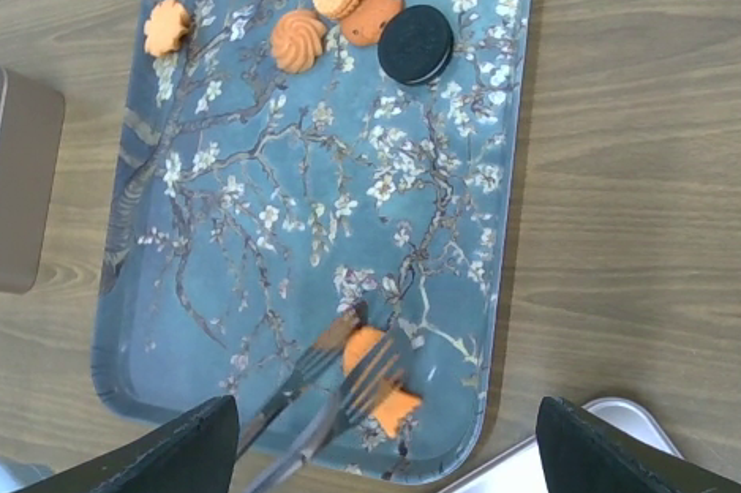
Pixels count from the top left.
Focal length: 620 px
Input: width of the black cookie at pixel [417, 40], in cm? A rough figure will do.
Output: 5 centimetres
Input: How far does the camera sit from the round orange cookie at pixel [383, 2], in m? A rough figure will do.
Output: 0.38 metres
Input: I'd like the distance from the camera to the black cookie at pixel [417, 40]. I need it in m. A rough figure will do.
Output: 0.36 metres
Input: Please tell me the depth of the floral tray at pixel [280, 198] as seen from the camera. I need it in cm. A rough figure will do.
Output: 41 centimetres
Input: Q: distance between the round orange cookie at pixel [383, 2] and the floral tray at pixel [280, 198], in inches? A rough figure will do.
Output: 5 inches
